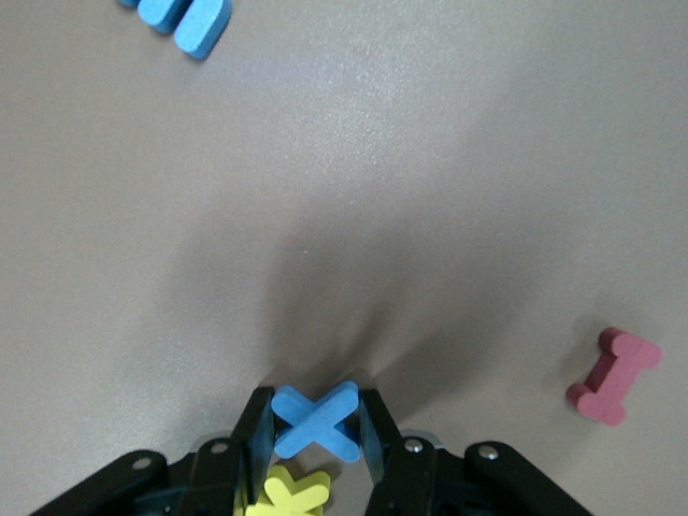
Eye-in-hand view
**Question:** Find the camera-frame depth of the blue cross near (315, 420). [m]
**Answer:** 0.144 m

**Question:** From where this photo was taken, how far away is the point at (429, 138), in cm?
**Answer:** 13.6 cm

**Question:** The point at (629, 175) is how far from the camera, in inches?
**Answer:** 5.3 in

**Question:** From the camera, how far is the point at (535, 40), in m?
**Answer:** 0.129 m

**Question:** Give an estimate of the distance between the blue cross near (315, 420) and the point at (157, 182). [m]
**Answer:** 0.099 m

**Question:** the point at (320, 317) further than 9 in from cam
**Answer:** no

